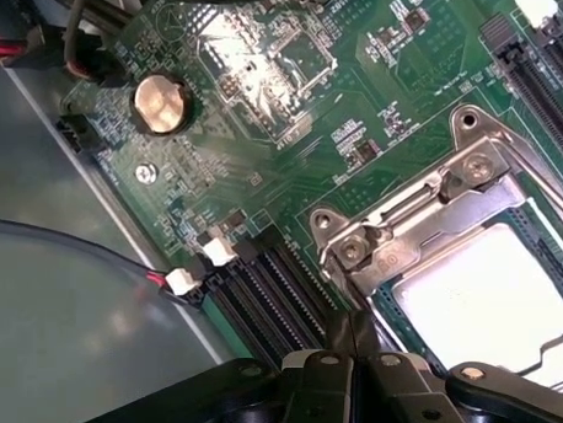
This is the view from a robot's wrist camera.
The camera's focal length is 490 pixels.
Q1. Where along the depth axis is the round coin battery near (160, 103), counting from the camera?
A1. It's 168 millimetres away.

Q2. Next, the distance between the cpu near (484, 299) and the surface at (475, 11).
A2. It comes to 83 millimetres.

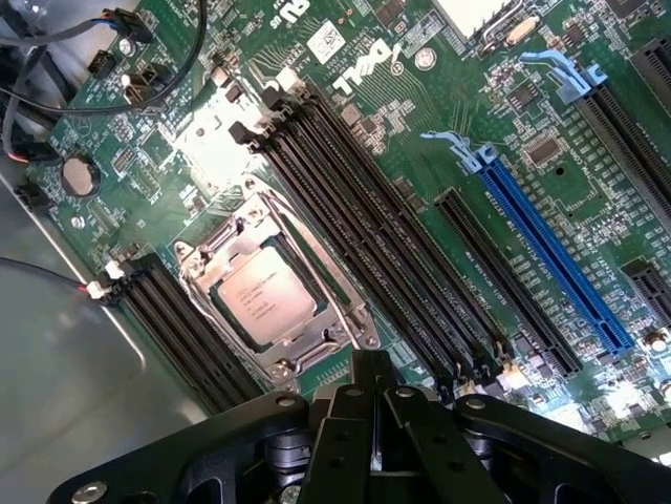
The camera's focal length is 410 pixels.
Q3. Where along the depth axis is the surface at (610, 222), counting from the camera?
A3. It's 155 millimetres away.

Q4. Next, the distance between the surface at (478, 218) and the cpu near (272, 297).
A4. It comes to 101 millimetres.

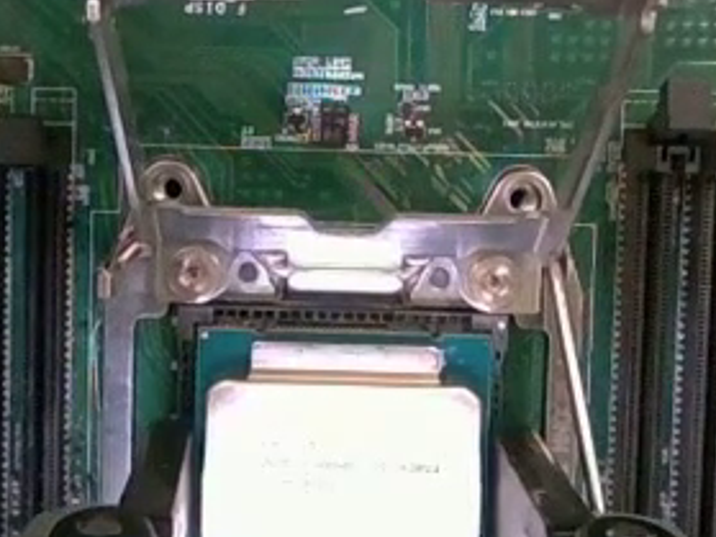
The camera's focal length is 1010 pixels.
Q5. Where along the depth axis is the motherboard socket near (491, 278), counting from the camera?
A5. It's 158 millimetres away.

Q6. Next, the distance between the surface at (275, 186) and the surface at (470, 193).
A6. It comes to 31 millimetres.

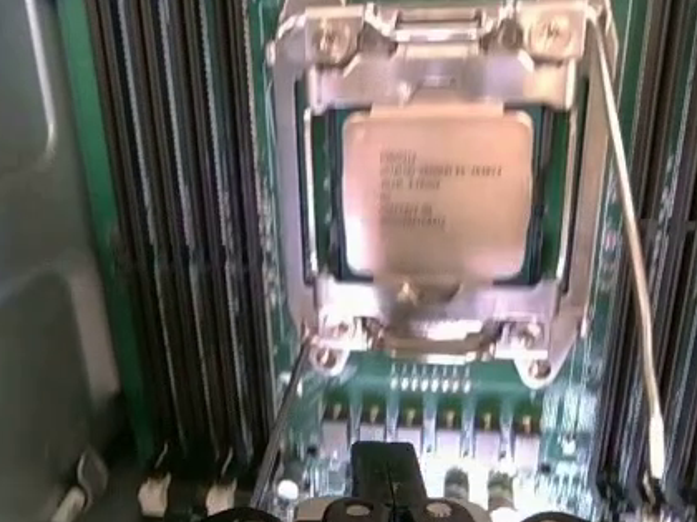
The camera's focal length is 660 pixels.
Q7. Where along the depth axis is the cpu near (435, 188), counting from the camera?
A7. It's 150 millimetres away.

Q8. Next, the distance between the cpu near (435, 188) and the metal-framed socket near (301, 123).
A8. It comes to 35 millimetres.

